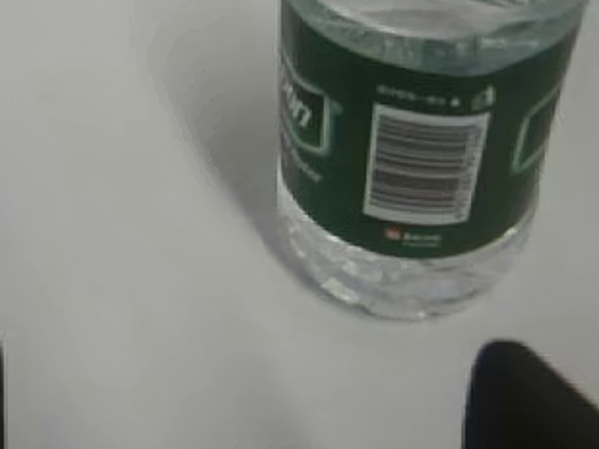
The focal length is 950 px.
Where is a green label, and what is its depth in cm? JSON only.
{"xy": [415, 165], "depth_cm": 17.9}
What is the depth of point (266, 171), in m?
0.26
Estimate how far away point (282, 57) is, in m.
0.19
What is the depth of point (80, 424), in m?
0.20
